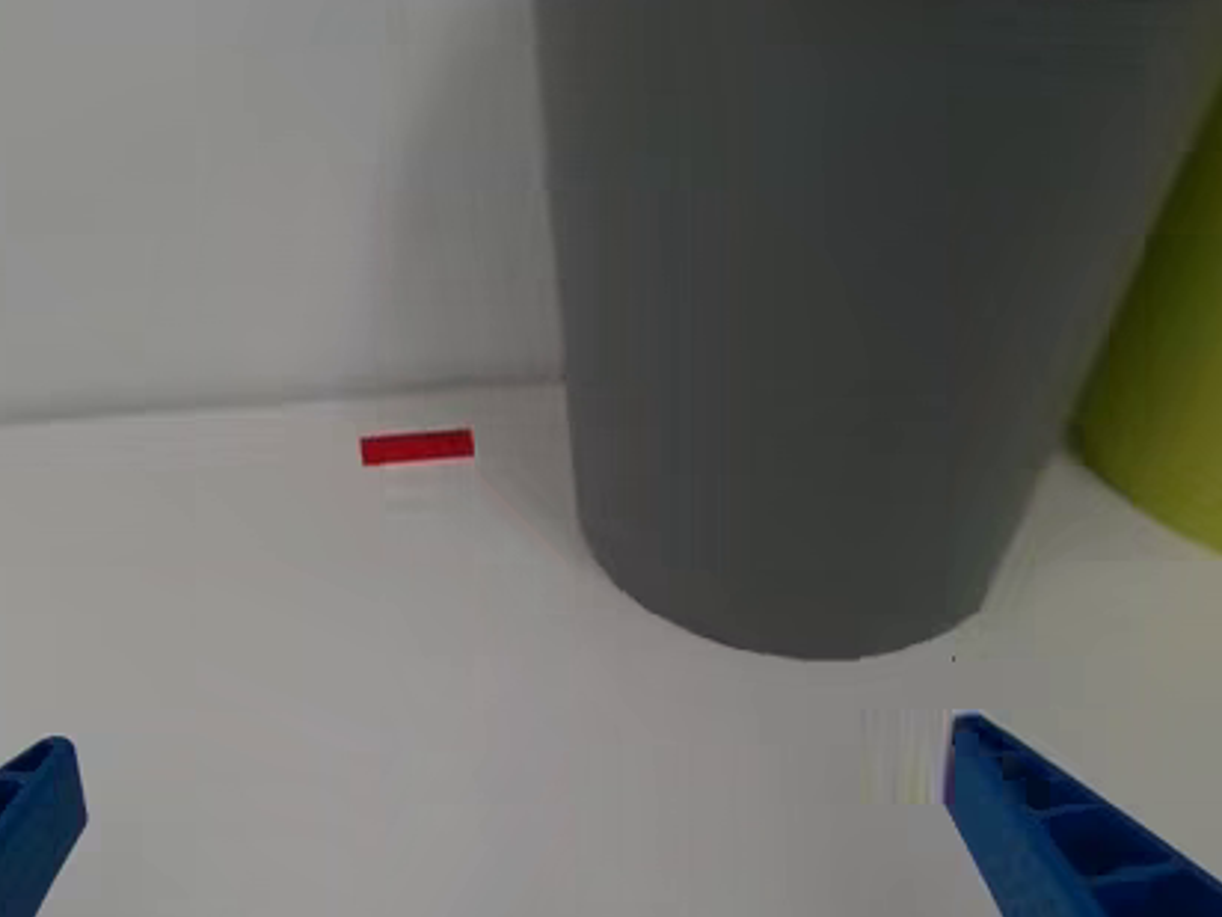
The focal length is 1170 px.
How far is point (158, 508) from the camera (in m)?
0.45
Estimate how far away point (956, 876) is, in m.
0.32
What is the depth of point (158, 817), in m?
0.33
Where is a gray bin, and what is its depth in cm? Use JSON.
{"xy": [840, 280], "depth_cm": 29.0}
